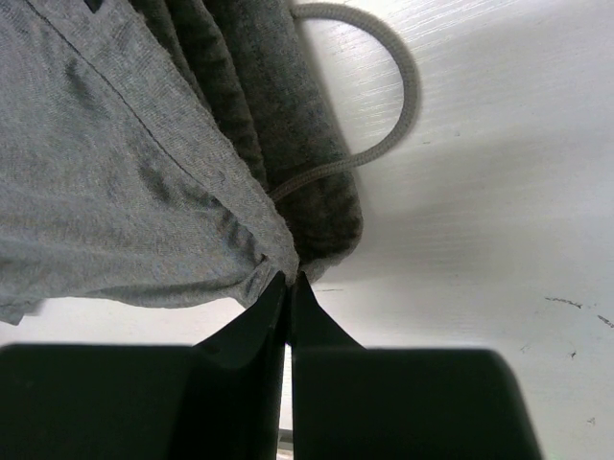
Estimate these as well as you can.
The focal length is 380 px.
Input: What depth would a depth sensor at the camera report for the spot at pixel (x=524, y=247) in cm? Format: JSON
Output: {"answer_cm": 16.1}
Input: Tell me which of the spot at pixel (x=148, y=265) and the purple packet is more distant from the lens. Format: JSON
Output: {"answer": null}
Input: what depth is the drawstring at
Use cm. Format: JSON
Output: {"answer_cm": 14.2}
